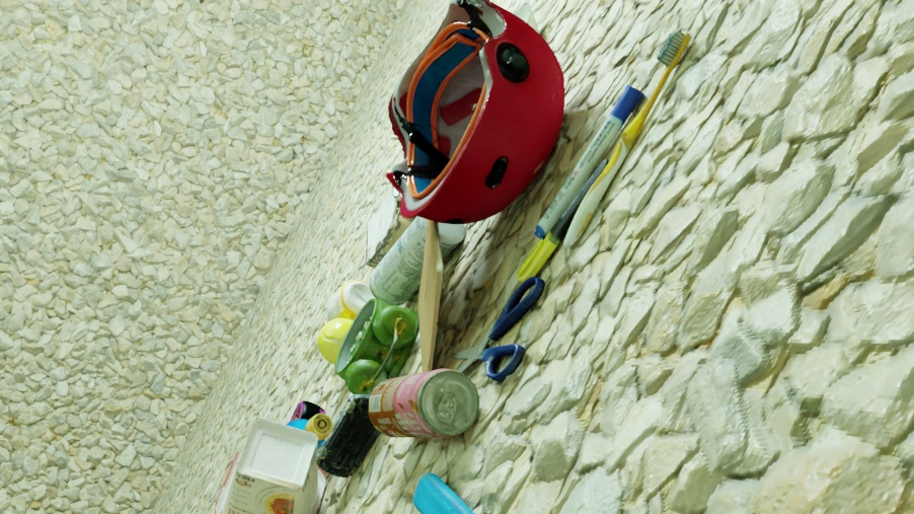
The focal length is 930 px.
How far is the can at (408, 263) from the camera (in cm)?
111.7
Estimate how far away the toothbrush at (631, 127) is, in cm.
74.2
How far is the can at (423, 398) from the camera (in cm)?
83.3
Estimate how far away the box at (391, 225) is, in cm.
129.6
